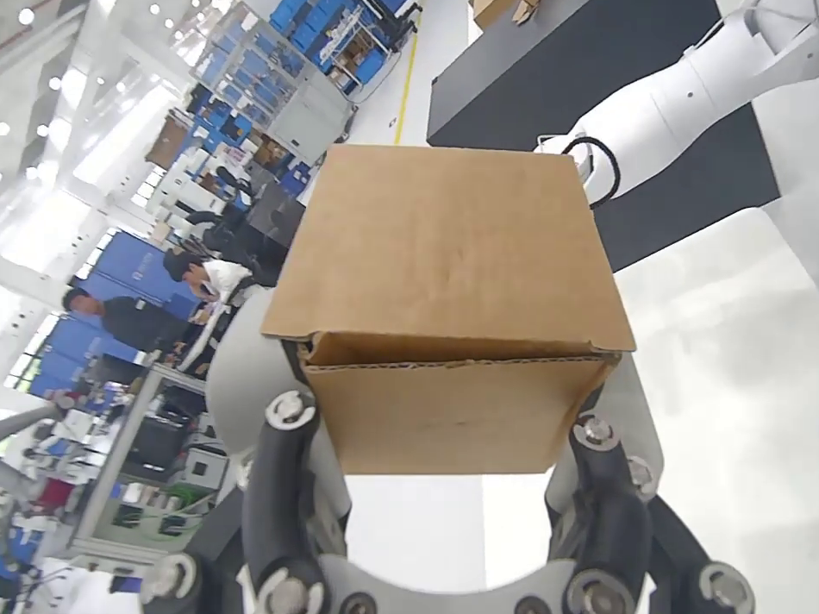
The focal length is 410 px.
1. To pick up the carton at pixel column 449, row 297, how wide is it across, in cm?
8.5 cm.
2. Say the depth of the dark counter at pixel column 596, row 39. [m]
0.929 m.
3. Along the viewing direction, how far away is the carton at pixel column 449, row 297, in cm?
9.9 cm.
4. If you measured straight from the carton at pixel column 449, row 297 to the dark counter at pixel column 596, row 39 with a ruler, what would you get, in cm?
111.7 cm.
